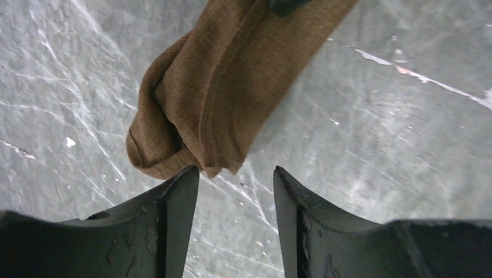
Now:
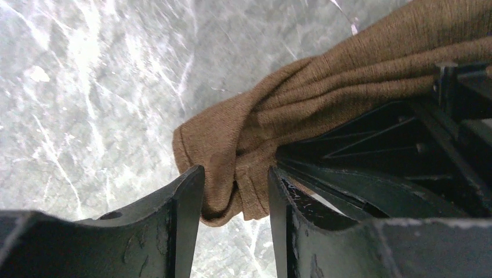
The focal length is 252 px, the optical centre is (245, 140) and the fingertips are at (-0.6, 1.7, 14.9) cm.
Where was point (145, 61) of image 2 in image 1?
[114, 101]
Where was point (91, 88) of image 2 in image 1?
[97, 136]
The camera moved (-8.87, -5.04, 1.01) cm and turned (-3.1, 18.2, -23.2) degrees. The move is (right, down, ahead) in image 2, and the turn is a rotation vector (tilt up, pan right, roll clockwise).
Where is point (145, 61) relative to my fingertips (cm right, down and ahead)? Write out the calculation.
In image 1: (114, 101)
Lens distortion: small
Corrected for the turn = (114, 101) rotated by (3.1, -18.2, 23.2) degrees = (26, -5)
Parallax in x = 26 - 145 = -119 px
Pixels from centre = 26 - 245 = -219 px
Depth = (focal length · move right - pixels from centre · move ahead) / parallax = (252 · (-8.87) - (-219) · 1.01) / (-119) = (-2235.24 - (-221.19)) / (-119) = -2014.05 / (-119) = 16.9 cm
Right of the camera = (x - centre x) · depth / focal length = (145 - 245) · 16.9 / 252 = -6.7 cm
Down from the camera = (y - centre y) · depth / focal length = (61 - 140) · 16.9 / 252 = -5.3 cm
Offset = (right, down, depth) - fingertips = (-6.7, -5.3, 16.9) - (-0.6, 1.7, 14.9) = (-6.1, -7.0, 2.0) cm
If I closed now, would that point be between the fingertips? no
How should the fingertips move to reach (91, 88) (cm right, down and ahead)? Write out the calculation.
In image 1: (97, 136)
Lens distortion: small
Corrected for the turn = (97, 136) rotated by (3.1, -18.2, 23.2) degrees = (-18, 24)
Parallax in x = -18 - 91 = -109 px
Pixels from centre = -18 - 245 = -263 px
Depth = (focal length · move right - pixels from centre · move ahead) / parallax = (252 · (-8.87) - (-263) · 1.01) / (-109) = (-2235.24 - (-265.63)) / (-109) = -1969.61 / (-109) = 18.1 cm
Right of the camera ≈ -11.2 cm
Down from the camera ≈ -3.8 cm
Offset = (right, down, depth) - fingertips = (-11.2, -3.8, 18.1) - (-0.6, 1.7, 14.9) = (-10.6, -5.5, 3.2) cm
If I closed now, would that point be between the fingertips? no
